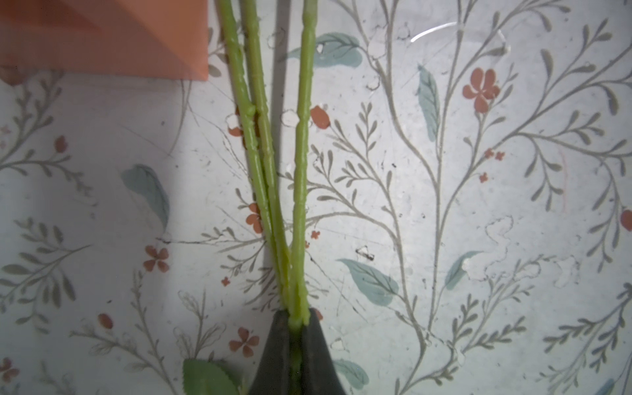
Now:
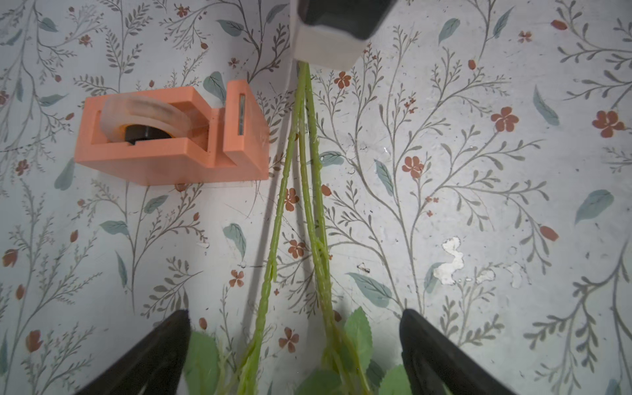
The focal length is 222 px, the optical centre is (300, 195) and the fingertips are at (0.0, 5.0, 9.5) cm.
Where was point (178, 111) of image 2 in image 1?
out of view
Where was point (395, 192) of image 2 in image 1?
[441, 135]
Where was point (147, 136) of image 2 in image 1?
out of view
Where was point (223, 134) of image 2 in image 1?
out of view
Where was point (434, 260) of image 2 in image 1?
[469, 247]
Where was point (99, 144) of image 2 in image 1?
out of view
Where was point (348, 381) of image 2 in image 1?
out of view
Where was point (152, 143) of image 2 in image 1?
out of view
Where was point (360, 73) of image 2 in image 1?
out of view
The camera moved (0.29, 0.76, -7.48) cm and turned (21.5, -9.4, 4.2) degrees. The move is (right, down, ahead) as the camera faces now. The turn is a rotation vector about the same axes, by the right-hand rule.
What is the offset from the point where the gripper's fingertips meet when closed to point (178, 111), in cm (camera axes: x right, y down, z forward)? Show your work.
In image 1: out of view, so can't triangulate
Depth by eye: about 12.7 cm
Right of the camera: about -7.0 cm
Down from the camera: about -4.5 cm
Offset = (right, down, depth) - fingertips = (-7.0, -4.5, 12.7) - (0.0, 5.0, 9.5) = (-7.0, -9.5, 3.2) cm
Between the fingers? no
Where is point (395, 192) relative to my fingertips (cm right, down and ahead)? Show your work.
In image 1: (441, 135)
Lens distortion: small
With the camera's turn undone = (441, 135) rotated by (-21.5, 9.4, -4.2) degrees = (489, 205)
Parallax in x = 489 - 395 = 94 px
Pixels from centre = 489 - 300 = 189 px
Depth = (focal length * move right - pixels from centre * move ahead) / parallax = (222 * 0.29 - 189 * (-7.48)) / 94 = (64.38 - (-1413.72)) / 94 = 1478.1 / 94 = 15.7 cm
Right of the camera = (x - centre x) * depth / focal length = (395 - 300) * 15.7 / 222 = 6.7 cm
Down from the camera = (y - centre y) * depth / focal length = (192 - 195) * 15.7 / 222 = -0.2 cm
Offset = (right, down, depth) - fingertips = (6.7, -0.2, 15.7) - (0.0, 5.0, 9.5) = (6.7, -5.2, 6.2) cm
Between the fingers? no
